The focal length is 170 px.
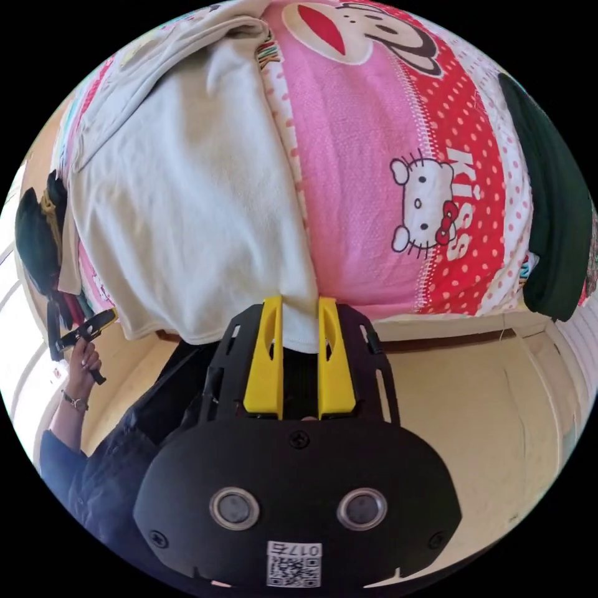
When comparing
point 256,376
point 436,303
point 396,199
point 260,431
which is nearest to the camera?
point 260,431

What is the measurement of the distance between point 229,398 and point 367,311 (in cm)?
13.9

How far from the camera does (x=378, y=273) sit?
0.141 meters

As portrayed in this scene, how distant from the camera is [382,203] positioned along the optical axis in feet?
0.368

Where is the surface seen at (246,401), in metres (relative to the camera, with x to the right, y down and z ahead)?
(-0.020, 0.038, 0.060)

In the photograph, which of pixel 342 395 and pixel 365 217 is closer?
pixel 342 395

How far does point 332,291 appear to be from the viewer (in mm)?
154

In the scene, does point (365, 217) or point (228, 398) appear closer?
point (228, 398)

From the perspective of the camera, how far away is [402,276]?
138 millimetres

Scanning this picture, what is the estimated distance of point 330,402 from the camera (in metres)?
0.060

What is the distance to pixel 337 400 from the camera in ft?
0.199

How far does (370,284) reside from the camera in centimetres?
14.7

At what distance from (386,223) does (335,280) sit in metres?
0.064

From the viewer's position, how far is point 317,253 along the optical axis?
14.0cm

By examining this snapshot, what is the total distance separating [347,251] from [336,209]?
0.035 meters

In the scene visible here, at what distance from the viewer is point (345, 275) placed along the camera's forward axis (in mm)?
146

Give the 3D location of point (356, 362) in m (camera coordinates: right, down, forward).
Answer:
(0.027, 0.027, 0.074)

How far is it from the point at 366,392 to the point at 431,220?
14.2 centimetres

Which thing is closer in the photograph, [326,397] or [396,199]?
[326,397]

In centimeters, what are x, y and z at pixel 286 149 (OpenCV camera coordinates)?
(-0.9, -12.0, 10.4)

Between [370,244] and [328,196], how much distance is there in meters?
0.051

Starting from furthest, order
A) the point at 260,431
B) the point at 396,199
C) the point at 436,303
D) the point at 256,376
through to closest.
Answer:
the point at 436,303 > the point at 396,199 > the point at 256,376 > the point at 260,431

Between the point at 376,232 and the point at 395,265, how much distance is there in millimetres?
33
